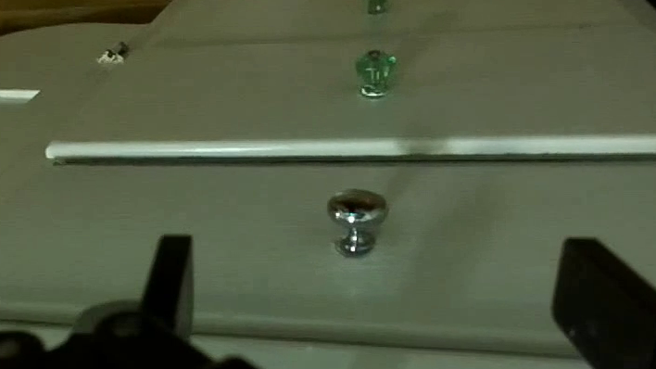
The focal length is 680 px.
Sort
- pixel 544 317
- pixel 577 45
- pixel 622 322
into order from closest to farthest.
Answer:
pixel 622 322, pixel 544 317, pixel 577 45

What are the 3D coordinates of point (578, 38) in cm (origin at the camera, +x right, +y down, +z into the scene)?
(20.6, -12.2, 59.9)

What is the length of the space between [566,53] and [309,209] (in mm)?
289

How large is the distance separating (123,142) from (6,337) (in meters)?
0.383

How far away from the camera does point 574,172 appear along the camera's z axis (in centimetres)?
42.1

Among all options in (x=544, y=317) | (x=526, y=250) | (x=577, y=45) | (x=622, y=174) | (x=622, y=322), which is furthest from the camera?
(x=577, y=45)

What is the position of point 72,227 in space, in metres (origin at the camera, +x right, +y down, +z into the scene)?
(-0.152, 0.026, 0.389)

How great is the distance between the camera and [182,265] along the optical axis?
137 millimetres

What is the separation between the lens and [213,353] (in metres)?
0.284

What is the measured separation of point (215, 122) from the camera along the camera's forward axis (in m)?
0.489

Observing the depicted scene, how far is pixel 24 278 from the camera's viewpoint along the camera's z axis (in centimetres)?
34.6

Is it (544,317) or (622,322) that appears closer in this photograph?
(622,322)

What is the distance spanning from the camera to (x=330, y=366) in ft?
0.908

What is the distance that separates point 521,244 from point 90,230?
0.777 feet

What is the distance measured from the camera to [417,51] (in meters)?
0.590

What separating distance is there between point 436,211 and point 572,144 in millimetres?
109

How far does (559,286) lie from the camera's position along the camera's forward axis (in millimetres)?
167

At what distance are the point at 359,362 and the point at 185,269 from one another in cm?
15.6

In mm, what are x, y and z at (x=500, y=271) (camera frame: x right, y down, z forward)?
(82, 42, 341)

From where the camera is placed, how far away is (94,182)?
1.432 feet

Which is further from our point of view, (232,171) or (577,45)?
(577,45)

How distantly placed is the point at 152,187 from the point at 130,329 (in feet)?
1.069
